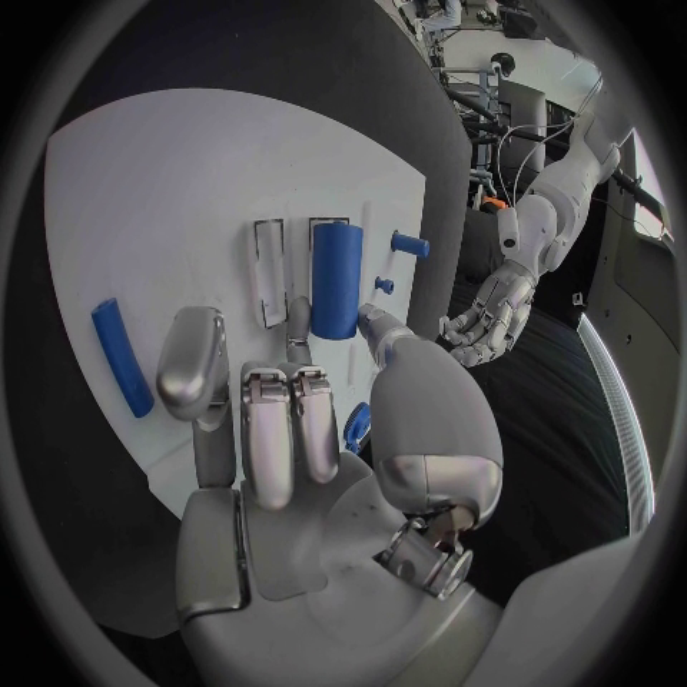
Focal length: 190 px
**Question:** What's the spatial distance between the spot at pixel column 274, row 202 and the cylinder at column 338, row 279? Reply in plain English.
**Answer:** Estimated: 0.060 m.

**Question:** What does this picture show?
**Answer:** It shows a wrist-camera view of a metallic robot hand at a white board with blue cylindrical pieces, with another robot arm off to the right.

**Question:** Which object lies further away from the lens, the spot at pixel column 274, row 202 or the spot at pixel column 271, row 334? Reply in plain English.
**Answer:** The spot at pixel column 271, row 334 is more distant.

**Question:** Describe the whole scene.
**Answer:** A grey and silver robot hand reaches over a white board, with its fingers around a thick blue cylinder. Other blue pieces are on the board, including a long rod on the left and smaller pegs on the right. A second, pale robot arm and hand is at the right, with dark surfaces and lab equipment in the background.

